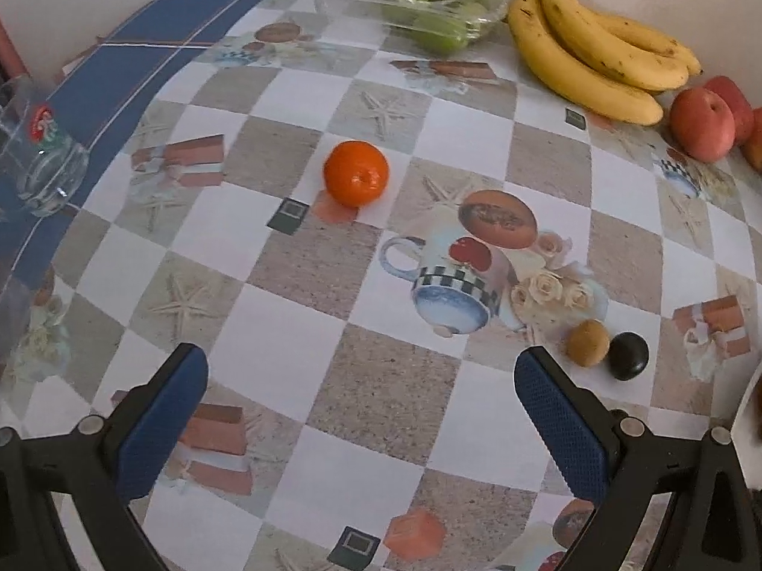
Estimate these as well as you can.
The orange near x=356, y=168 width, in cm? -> Somewhere near 4 centimetres.
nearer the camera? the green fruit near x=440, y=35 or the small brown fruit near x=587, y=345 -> The closer one is the small brown fruit.
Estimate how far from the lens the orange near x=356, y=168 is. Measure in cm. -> About 21 centimetres from the camera.
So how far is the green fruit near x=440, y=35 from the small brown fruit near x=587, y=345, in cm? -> Estimated: 27 centimetres.
